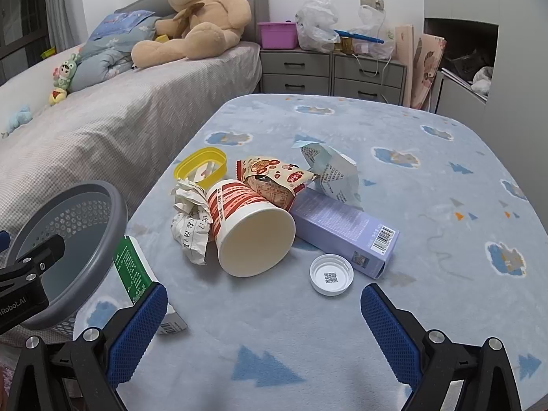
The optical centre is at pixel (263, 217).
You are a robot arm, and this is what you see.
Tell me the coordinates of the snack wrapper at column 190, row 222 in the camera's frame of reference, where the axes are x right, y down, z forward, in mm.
(-66, 5, 208)
